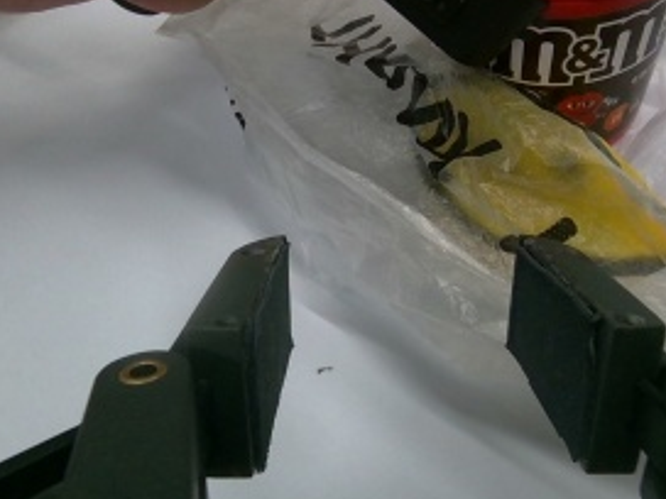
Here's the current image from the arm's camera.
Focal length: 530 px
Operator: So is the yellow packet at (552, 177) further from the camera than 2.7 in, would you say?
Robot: Yes
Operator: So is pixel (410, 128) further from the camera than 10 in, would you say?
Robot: No
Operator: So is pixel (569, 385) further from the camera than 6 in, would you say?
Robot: No
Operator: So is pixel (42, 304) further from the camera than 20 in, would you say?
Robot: No
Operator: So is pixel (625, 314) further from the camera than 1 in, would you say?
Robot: Yes
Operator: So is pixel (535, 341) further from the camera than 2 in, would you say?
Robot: Yes
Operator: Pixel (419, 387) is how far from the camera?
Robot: About 5.8 in
